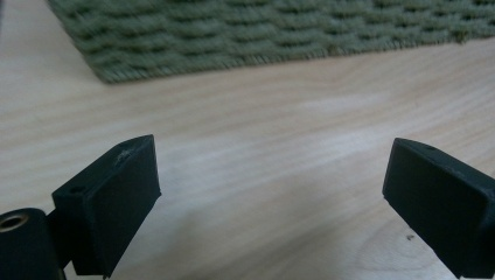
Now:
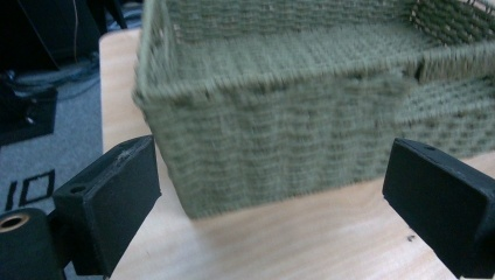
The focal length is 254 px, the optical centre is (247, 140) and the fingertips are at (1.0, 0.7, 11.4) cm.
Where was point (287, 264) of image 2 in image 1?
[222, 138]
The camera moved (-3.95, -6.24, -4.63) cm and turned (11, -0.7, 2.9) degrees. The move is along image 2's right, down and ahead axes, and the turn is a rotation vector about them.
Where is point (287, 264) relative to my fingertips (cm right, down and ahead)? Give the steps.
Match in image 1: (222, 138)
Lens distortion: small
With the camera's turn undone = (222, 138) rotated by (-11, 0.7, -2.9) degrees = (226, 188)
Shift in y = 188 - 264 = -76 px
Pixels from centre = 188 - 140 = 48 px
Depth = (focal length × move down - pixels from centre × move ahead) / shift = (254 × (-6.24) - 48 × (-4.63)) / (-76) = (-1584.96 - (-222.24)) / (-76) = -1362.72 / (-76) = 17.9 cm
Right of the camera = (x - centre x) × depth / focal length = (287 - 247) × 17.9 / 254 = 2.8 cm
Down from the camera = (y - centre y) × depth / focal length = (264 - 140) × 17.9 / 254 = 8.7 cm
From the fingertips = (right, down, depth) - fingertips = (2.8, 8.7, 17.9) - (1.0, 0.7, 11.4) = (1.8, 8.0, 6.5) cm
Would closing now pinch that exact spot? no
